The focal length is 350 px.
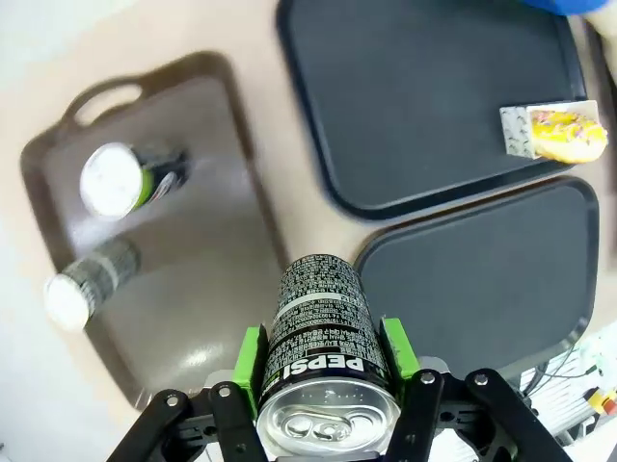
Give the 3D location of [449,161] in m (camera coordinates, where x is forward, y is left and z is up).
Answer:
(0.336, -0.145, 0.077)

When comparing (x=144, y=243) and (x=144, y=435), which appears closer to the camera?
(x=144, y=435)

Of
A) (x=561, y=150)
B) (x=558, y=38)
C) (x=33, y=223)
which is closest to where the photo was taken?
(x=561, y=150)

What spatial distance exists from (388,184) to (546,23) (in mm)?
284

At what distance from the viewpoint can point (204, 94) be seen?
1.032 feet

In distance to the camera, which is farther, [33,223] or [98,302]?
[33,223]

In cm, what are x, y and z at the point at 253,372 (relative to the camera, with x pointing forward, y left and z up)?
(11.4, 1.9, -4.7)

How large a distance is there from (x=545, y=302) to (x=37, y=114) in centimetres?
69.2

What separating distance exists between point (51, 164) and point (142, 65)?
16.3 cm

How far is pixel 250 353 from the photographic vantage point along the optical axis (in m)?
0.124

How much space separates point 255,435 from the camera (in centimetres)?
8.1

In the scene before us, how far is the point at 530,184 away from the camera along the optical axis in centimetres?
34.3

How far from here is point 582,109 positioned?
0.887 feet

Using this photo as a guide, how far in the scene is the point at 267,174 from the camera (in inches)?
13.40

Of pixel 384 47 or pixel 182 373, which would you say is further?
pixel 182 373

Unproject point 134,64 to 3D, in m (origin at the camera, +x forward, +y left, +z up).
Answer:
(0.305, 0.183, 0.180)

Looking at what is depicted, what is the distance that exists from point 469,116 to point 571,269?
25.6cm

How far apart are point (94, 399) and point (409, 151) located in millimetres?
573

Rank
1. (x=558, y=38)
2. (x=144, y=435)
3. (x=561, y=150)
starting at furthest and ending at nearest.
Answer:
(x=558, y=38), (x=561, y=150), (x=144, y=435)

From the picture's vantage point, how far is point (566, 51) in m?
0.292

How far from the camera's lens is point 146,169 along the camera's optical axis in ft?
0.752

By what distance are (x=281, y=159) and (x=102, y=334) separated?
323 millimetres

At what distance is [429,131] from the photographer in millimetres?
327
